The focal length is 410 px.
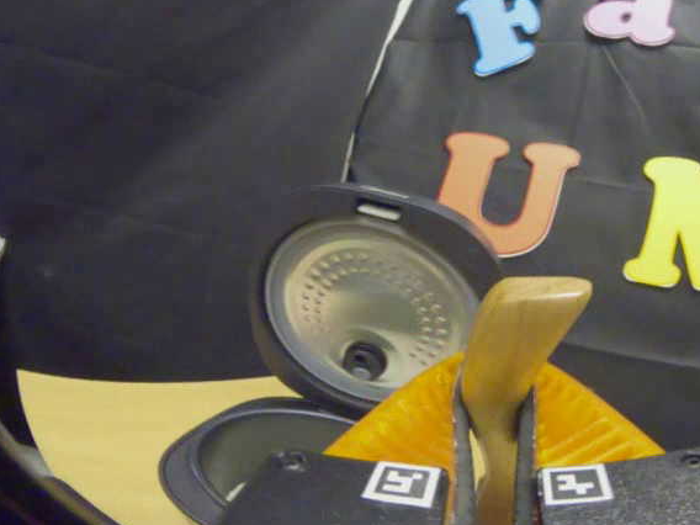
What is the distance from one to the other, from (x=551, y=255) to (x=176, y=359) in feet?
3.33

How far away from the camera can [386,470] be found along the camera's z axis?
0.08 metres

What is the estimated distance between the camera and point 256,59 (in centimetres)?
101.8

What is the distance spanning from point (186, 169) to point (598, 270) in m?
1.02

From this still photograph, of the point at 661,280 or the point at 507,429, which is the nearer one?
the point at 507,429

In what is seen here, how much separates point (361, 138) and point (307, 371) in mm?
719

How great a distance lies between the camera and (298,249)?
32.4 cm

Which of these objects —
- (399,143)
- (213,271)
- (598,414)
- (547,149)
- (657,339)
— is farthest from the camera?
(213,271)

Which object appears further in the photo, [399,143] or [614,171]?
[399,143]

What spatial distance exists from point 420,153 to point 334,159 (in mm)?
218

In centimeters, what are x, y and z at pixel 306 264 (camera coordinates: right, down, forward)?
(-3.7, 0.3, 33.0)

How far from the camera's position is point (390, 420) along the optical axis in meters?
0.11

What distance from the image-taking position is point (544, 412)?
0.330 ft

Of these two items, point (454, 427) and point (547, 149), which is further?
point (547, 149)

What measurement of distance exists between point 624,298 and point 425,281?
556 millimetres

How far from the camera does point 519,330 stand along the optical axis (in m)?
0.10

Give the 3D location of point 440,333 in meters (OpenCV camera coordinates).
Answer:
(0.069, 0.065, 0.307)

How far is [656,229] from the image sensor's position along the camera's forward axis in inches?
23.06

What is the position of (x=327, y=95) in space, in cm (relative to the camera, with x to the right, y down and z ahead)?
(-8.5, -48.2, 96.5)

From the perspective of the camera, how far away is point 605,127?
64.6cm

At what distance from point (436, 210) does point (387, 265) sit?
66 mm

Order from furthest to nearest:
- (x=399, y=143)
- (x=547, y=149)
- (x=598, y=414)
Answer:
1. (x=399, y=143)
2. (x=547, y=149)
3. (x=598, y=414)

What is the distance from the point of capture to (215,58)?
94.4 cm
